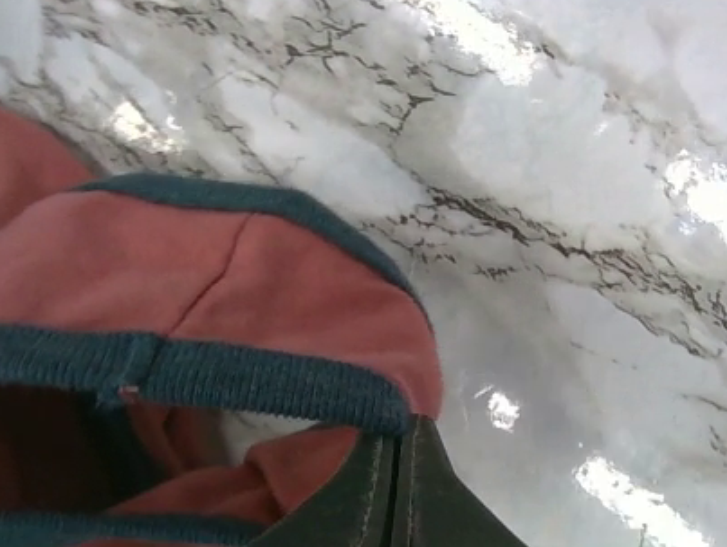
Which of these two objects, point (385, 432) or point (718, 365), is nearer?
point (385, 432)

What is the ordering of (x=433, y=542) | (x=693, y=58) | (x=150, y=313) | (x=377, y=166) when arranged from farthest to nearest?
(x=377, y=166) > (x=693, y=58) > (x=150, y=313) > (x=433, y=542)

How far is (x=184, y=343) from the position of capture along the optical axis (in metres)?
0.144

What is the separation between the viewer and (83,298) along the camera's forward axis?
159mm

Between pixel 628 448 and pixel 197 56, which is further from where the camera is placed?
pixel 197 56

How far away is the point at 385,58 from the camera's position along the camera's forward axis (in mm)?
217

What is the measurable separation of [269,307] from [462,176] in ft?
0.273

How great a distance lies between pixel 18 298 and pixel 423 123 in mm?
119

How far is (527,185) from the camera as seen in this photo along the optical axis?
208 mm

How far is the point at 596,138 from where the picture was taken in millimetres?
200

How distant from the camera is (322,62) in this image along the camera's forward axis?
8.82 inches

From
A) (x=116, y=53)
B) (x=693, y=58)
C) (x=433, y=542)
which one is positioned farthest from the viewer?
(x=116, y=53)

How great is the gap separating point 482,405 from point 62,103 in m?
0.175

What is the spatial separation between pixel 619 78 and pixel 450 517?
0.494ft

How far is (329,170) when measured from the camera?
0.747 feet

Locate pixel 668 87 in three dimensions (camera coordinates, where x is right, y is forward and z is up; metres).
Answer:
(0.084, 0.192, 0.051)

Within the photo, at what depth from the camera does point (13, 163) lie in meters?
0.234

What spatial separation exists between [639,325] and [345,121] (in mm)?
108

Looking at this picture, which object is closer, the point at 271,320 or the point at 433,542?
the point at 433,542

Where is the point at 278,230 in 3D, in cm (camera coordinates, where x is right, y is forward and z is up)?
(-2.0, 17.2, 1.0)

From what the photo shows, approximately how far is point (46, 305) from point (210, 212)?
0.138 ft

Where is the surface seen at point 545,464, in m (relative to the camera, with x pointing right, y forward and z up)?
(0.058, 0.216, -0.060)

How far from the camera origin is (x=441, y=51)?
21.2 centimetres
